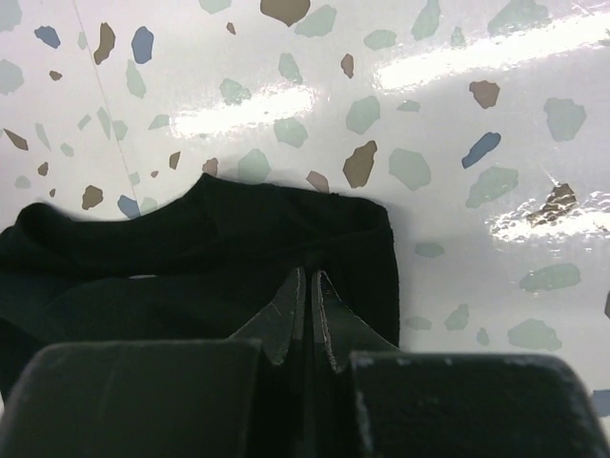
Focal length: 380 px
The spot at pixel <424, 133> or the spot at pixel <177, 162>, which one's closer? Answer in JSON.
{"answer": "spot at pixel <424, 133>"}
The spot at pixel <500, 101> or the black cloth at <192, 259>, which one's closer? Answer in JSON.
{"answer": "spot at pixel <500, 101>"}
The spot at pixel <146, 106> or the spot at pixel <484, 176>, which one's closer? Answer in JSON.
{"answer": "spot at pixel <484, 176>"}
